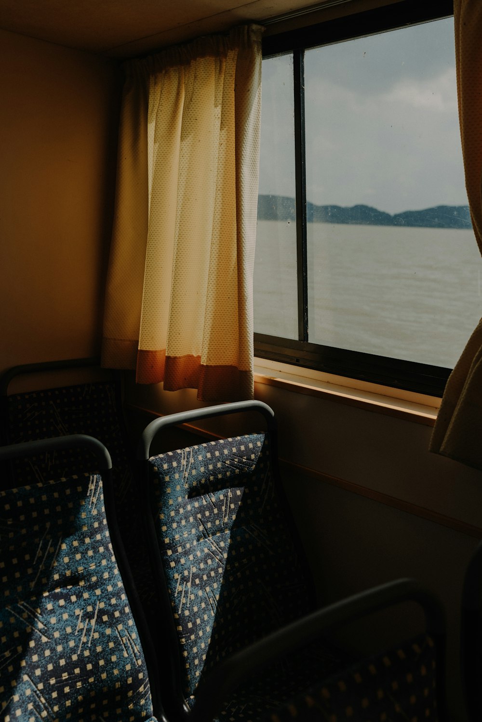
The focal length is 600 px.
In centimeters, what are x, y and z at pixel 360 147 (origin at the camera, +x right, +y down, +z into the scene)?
(37, -67, 187)

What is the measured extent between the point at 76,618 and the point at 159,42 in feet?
6.30

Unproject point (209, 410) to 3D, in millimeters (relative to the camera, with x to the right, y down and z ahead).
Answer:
(-87, 138, 1682)

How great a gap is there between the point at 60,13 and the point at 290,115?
2.64 feet

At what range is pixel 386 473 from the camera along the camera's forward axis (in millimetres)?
1675

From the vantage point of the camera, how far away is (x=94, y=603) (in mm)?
1314

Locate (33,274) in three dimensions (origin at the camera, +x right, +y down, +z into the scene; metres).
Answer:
(-0.80, -0.33, 2.30)

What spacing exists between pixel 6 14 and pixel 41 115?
1.17 feet

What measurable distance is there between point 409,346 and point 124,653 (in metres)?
1.15

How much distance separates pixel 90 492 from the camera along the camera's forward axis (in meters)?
1.37

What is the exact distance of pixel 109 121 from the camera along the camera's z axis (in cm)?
244

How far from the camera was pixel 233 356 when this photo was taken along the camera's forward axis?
2.04 m

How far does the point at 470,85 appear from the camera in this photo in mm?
1346

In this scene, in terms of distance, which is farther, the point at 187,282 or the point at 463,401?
the point at 187,282

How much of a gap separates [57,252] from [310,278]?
1.01 meters

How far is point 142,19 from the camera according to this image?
1.95 m

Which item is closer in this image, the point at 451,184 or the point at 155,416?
the point at 451,184

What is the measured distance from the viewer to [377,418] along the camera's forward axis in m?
1.69

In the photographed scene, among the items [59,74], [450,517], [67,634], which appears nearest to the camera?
[67,634]

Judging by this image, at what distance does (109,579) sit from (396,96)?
1520 millimetres

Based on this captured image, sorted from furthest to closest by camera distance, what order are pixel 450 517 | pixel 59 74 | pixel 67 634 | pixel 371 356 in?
1. pixel 59 74
2. pixel 371 356
3. pixel 450 517
4. pixel 67 634

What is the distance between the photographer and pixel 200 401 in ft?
7.46

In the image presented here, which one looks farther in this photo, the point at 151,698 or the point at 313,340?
the point at 313,340
